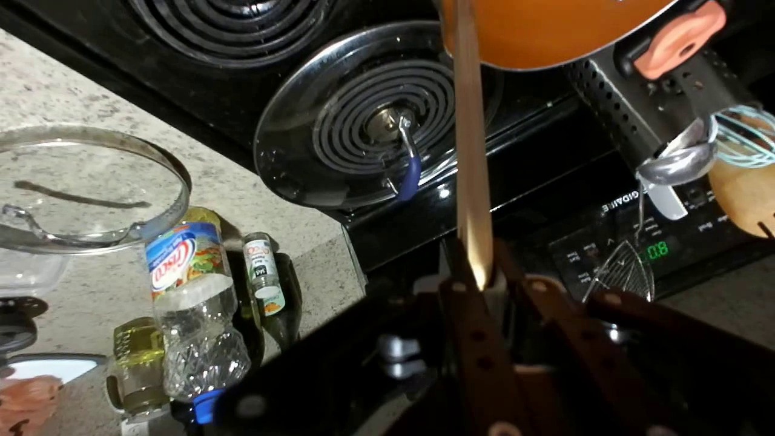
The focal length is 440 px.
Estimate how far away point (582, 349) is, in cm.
9.3
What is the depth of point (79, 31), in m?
0.32
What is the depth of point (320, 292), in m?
0.83
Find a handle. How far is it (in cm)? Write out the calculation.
Position in the image: (471, 152)
Opposite edges: (456, 146), (485, 144)
Size in pixels = sqrt((485 - 456)**2 + (146 - 144)**2) = 29 px
Actual size ~ 1.1 cm
Depth = focal length * actual size / size in pixels = 440 * 1.1 / 29 = 16.7 cm
